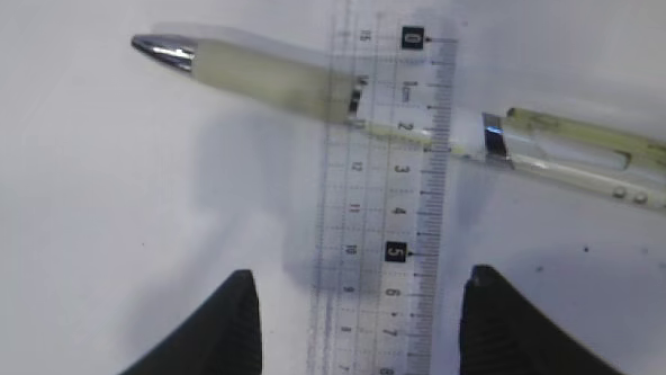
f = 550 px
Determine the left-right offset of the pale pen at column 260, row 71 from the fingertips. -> 2.2 cm to the left, more or less.
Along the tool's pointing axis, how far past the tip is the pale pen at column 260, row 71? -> 3.0 cm in the pointing direction.
